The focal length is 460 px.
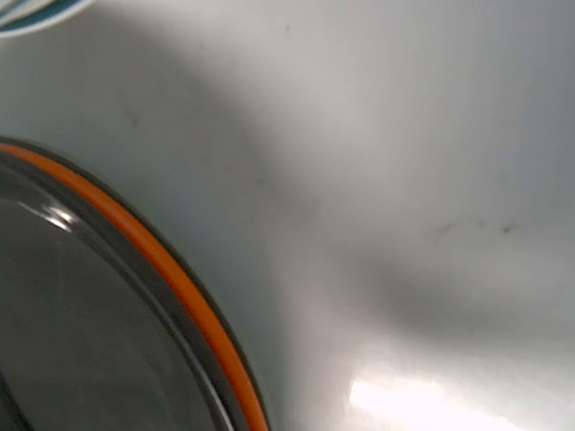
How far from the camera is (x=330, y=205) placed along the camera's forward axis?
104 mm

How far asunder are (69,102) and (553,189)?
11.2cm

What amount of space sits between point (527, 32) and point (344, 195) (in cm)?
4.0

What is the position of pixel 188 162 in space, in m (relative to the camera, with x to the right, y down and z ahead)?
(-0.024, -0.011, 0.114)

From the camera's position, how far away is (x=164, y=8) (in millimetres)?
105

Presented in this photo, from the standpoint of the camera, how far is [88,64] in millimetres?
117

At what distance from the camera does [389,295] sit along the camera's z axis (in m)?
0.104

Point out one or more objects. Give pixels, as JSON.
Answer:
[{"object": "black plate", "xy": [66, 380]}, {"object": "orange plate", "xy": [215, 323]}]

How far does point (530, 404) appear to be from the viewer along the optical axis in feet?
0.322

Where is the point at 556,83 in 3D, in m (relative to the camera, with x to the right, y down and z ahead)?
(0.044, -0.019, 0.083)

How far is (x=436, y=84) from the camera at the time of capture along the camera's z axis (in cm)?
9.0

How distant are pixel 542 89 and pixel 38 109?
0.388ft

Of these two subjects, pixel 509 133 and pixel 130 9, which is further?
pixel 130 9

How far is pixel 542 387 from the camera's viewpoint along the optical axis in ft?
0.316

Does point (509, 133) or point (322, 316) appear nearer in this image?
point (509, 133)

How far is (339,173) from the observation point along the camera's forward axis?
0.101m

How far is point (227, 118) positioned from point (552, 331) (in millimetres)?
79
